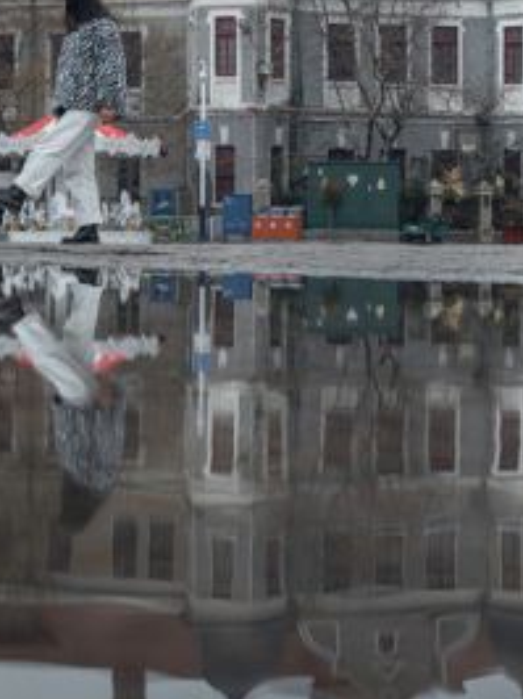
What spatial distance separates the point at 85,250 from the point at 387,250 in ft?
21.3

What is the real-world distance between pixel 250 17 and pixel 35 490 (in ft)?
178

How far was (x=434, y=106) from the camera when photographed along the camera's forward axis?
61.8 meters

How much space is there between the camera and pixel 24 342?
1228 cm

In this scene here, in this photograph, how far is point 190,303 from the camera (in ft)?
58.8

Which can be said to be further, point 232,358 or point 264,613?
point 232,358

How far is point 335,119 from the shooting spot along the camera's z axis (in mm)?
61272

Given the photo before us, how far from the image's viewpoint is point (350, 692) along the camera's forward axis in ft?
11.6

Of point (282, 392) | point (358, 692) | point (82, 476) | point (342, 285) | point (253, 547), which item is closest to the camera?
point (358, 692)

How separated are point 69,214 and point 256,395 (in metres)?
27.3

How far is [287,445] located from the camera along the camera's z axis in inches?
283

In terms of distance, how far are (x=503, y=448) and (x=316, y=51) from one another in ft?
181

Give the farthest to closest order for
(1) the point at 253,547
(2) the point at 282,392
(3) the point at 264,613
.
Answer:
(2) the point at 282,392 → (1) the point at 253,547 → (3) the point at 264,613

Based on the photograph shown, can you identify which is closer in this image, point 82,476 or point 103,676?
point 103,676

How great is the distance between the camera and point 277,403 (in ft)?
28.8

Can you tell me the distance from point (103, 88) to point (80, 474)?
27.2m

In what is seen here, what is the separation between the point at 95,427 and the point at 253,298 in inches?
465

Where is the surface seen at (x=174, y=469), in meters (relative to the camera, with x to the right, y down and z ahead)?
(-0.31, 0.43, 6.46)

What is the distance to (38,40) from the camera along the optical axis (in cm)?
5948

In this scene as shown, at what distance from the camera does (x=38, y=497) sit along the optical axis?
5.80 meters

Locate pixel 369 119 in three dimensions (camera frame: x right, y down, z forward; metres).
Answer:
(3.62, -7.74, 58.65)

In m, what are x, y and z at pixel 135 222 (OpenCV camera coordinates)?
(-3.09, -3.13, 43.16)

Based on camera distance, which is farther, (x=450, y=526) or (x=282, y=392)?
(x=282, y=392)
